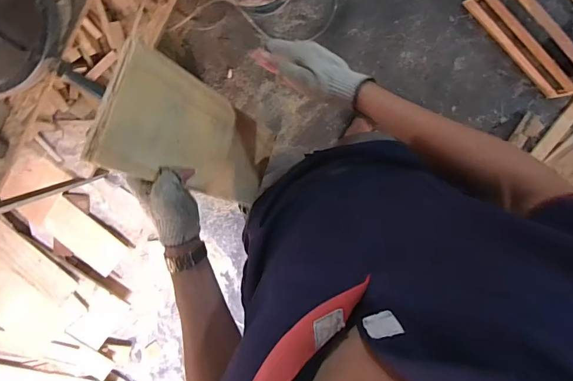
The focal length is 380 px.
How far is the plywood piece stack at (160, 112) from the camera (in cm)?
52.5
